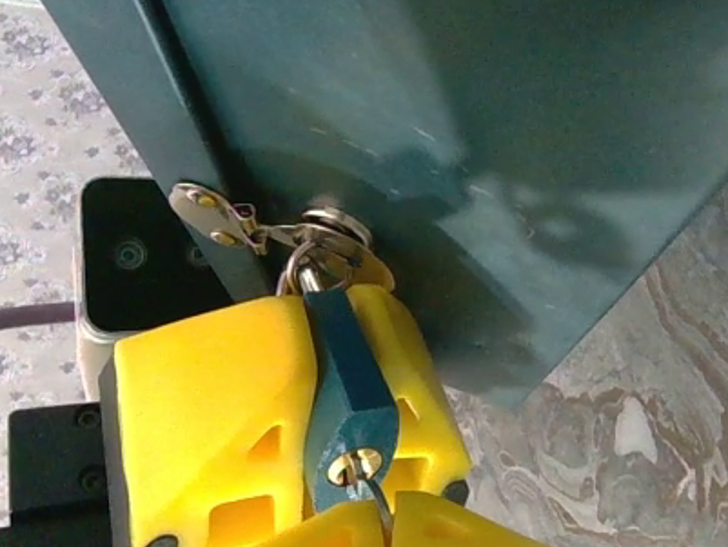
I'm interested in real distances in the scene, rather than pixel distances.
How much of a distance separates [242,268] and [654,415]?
0.130 meters

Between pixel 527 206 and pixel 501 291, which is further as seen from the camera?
pixel 501 291

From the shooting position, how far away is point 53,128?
30.37 inches

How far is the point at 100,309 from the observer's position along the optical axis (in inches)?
6.98

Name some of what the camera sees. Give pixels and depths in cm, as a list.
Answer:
- brass keyhole (362,462): 9.9 cm
- small blue padlock (344,384): 9.5 cm
- teal box (558,31): 6.1 cm

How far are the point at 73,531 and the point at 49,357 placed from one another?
2.112 ft

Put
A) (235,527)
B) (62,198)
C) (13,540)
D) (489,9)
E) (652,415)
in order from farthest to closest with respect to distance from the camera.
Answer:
(62,198), (652,415), (13,540), (235,527), (489,9)

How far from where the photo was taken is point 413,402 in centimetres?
10.7

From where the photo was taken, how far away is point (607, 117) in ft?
0.231

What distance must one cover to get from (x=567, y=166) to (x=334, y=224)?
0.039 meters

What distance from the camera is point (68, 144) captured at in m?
0.772

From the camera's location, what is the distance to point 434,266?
11.5 centimetres

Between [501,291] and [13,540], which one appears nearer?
[501,291]

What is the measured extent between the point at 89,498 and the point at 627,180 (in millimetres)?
127

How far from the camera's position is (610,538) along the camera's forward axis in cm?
21.2

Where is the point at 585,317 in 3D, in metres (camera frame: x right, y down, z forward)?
(0.038, 0.007, 0.120)

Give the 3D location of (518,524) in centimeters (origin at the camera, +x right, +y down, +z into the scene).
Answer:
(6.1, 9.8, 27.8)

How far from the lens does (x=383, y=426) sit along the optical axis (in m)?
0.096
